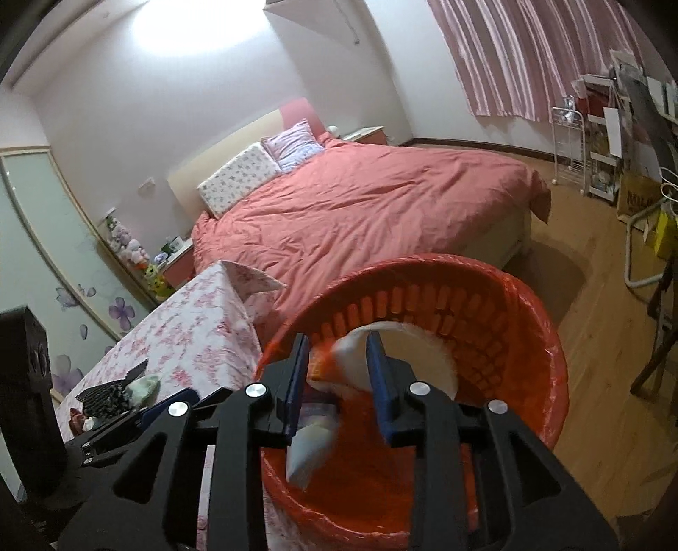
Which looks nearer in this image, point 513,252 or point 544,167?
point 513,252

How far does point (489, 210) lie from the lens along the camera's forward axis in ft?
2.35

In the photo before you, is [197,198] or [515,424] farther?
[197,198]

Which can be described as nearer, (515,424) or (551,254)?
(515,424)

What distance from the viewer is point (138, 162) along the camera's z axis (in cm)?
165.1

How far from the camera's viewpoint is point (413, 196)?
881mm

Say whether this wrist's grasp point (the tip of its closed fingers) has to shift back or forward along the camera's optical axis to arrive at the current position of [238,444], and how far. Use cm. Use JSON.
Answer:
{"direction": "back", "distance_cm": 7.4}

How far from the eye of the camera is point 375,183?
112.4 cm

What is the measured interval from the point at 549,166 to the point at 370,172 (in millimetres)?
1545

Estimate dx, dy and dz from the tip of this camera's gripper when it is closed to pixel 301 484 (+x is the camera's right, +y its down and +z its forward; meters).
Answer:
(-0.028, 0.112, 0.013)

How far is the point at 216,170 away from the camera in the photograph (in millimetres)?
1950

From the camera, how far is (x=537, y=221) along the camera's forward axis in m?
1.13

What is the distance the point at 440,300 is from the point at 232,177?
2.07 meters

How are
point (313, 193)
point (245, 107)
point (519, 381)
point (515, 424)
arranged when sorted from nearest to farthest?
1. point (515, 424)
2. point (519, 381)
3. point (313, 193)
4. point (245, 107)

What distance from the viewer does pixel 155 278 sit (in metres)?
1.93

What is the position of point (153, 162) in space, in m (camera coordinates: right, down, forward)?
(-1.630, -1.001, 1.726)

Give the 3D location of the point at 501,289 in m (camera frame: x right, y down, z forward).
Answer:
(0.148, 0.012, 0.206)

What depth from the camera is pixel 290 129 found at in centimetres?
205.2

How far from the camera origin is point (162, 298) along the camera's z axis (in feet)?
6.72

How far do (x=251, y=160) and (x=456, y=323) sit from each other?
213.0 centimetres

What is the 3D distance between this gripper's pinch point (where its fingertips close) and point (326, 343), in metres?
0.17

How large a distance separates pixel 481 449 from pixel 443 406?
21 mm

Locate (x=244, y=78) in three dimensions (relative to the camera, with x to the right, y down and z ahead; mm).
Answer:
(-855, -1797, 1774)

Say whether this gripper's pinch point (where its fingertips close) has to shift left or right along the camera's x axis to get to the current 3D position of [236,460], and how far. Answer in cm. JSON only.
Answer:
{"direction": "left", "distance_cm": 2.6}

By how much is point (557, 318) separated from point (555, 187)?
43.51 inches

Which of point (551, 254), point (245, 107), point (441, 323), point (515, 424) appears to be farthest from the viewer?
point (245, 107)

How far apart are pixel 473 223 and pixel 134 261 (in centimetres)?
245.2
